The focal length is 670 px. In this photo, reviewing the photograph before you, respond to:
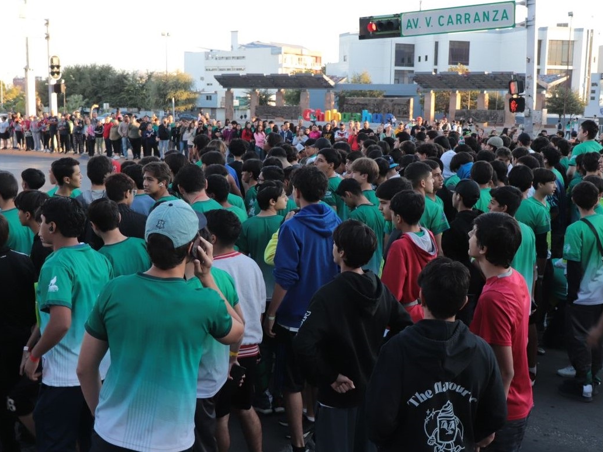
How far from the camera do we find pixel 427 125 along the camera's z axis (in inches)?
1167

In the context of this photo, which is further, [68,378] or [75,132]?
[75,132]

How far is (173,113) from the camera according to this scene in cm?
6193

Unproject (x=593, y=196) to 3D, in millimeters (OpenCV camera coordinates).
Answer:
(2474, -250, 5589)

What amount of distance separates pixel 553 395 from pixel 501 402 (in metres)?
3.48

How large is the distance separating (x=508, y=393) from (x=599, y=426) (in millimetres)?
2298

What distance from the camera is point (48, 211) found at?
3849 mm

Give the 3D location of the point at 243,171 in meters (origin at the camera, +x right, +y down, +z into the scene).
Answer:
(-0.67, -0.64, 7.92)

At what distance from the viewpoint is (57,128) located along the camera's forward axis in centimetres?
2940

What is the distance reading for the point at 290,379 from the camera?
470 centimetres

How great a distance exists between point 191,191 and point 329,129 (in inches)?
804

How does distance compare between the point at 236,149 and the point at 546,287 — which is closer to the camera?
the point at 546,287

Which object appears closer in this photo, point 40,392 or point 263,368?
point 40,392

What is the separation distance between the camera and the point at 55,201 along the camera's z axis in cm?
389

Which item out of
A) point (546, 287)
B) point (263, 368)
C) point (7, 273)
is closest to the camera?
point (7, 273)

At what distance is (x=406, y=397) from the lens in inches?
112

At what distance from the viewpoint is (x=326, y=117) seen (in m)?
47.1

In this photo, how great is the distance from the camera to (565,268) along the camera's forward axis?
6.70m

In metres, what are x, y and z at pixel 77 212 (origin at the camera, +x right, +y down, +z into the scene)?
(-1.25, -0.08, 3.86)

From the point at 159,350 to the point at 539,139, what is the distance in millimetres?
9824

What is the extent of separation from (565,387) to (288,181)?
3618 millimetres

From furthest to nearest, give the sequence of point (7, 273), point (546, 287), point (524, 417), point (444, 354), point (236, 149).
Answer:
1. point (236, 149)
2. point (546, 287)
3. point (7, 273)
4. point (524, 417)
5. point (444, 354)

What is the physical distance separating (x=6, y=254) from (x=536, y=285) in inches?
202
